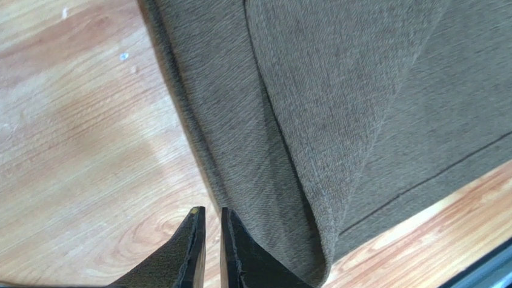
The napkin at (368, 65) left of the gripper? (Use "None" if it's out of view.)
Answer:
no
